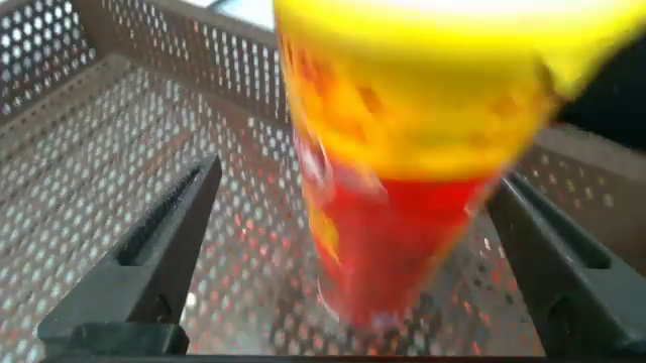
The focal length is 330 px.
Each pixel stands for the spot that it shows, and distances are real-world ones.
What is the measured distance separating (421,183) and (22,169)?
33.3 centimetres

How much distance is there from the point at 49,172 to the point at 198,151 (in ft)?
0.398

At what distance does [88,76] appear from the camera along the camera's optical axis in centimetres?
31.8

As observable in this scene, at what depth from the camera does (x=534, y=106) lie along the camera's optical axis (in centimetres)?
6.6

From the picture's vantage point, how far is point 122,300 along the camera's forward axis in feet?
0.238

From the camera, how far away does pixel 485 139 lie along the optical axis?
2.86 inches

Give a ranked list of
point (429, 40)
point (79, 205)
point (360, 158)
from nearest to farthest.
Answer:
1. point (429, 40)
2. point (360, 158)
3. point (79, 205)

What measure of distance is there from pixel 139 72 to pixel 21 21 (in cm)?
9.7

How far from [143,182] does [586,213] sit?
1.066 feet

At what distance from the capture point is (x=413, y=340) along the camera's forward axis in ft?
0.722

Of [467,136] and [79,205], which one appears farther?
[79,205]

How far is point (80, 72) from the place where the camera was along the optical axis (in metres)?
0.322

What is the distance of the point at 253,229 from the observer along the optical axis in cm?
25.8

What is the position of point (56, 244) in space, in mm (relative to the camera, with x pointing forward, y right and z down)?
(255, -200, 43)

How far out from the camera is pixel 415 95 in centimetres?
6.6

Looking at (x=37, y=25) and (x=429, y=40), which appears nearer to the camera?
(x=429, y=40)

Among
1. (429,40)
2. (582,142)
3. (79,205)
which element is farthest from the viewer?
(79,205)

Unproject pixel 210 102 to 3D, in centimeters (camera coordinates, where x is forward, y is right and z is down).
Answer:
(30.9, -10.2, -7.8)

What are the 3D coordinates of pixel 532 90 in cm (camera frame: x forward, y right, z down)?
(6.2, 3.9, -1.8)

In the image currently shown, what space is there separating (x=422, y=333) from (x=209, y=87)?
0.266 metres

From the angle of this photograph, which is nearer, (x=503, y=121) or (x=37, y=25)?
(x=503, y=121)

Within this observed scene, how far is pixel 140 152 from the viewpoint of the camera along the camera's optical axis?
0.940 feet

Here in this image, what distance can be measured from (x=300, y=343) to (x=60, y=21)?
355mm
